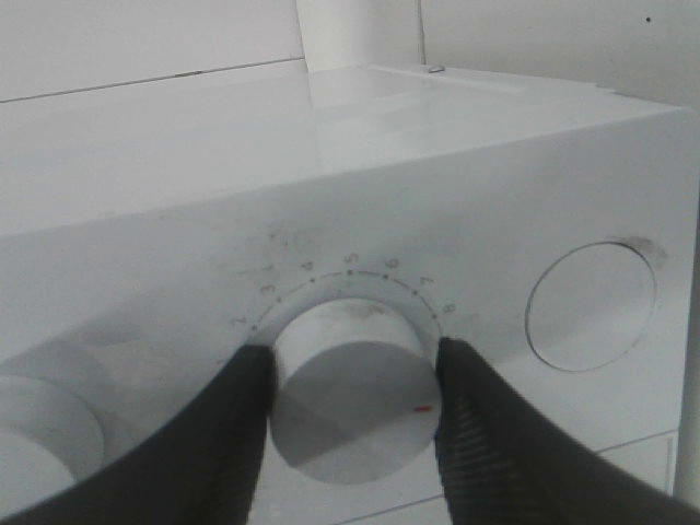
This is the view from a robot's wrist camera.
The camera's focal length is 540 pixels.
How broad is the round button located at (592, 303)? 34 mm
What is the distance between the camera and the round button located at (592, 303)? 135 mm
